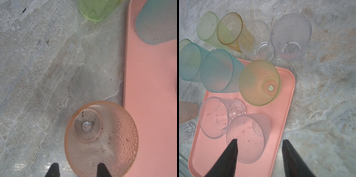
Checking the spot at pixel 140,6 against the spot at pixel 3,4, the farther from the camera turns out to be the spot at pixel 140,6.
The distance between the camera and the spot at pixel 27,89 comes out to 20.0cm.
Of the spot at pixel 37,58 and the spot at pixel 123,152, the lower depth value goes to the spot at pixel 123,152.
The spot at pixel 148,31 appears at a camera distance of 20.3cm.
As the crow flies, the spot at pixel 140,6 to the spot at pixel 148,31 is 5.8cm.
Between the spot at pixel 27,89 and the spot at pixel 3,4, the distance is 12.1cm.
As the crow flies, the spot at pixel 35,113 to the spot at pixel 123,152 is 12.7cm.
